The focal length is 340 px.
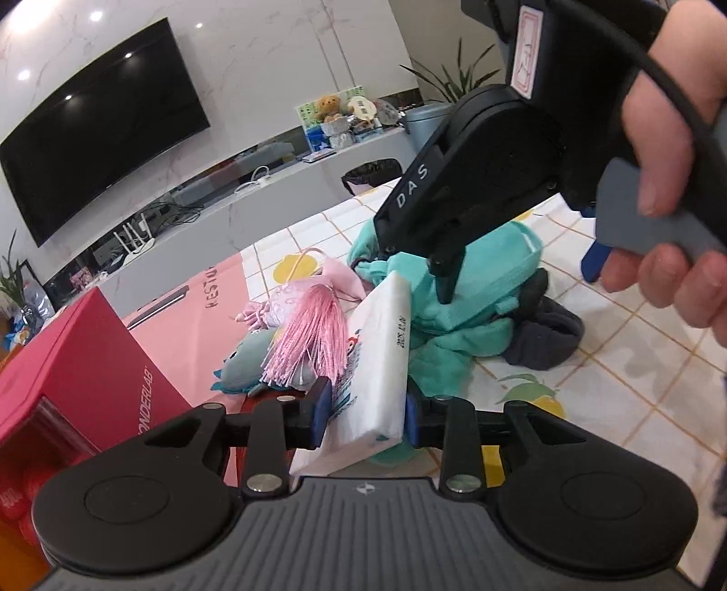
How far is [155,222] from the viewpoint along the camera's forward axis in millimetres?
1469

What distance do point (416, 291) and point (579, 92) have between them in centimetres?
12.7

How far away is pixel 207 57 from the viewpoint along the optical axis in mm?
1214

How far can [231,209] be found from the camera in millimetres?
1415

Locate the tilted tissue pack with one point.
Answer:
(375, 359)

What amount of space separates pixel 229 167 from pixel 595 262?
1759mm

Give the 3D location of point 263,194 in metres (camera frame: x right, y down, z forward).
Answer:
(-0.457, -0.497, 1.439)

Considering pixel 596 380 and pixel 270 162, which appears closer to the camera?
pixel 596 380

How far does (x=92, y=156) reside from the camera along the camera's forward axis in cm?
113.1

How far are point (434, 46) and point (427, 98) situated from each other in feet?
1.186

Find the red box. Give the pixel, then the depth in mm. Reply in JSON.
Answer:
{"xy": [77, 364], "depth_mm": 100}

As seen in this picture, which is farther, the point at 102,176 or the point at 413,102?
the point at 413,102

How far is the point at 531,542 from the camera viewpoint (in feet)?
0.133

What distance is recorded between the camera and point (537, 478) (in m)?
0.056

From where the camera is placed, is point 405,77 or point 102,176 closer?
point 102,176

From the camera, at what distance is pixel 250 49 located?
127.6cm

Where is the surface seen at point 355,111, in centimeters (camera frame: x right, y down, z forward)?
(-4.7, -99.2, 155.5)

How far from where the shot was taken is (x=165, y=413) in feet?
0.529

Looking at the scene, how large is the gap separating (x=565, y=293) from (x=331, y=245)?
0.775 feet
